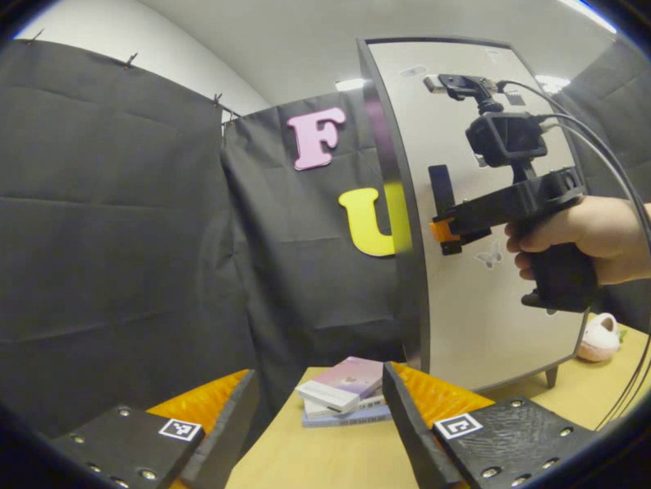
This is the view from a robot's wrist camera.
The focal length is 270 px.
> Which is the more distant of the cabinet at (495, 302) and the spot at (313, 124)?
The spot at (313, 124)
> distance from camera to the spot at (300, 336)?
109.1 cm
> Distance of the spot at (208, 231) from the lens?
100.7 cm
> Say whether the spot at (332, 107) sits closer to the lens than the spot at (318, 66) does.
Yep
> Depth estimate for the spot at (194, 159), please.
98.5 cm
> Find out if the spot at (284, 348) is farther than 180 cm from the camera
Nope
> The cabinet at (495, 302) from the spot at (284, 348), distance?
95.0 cm
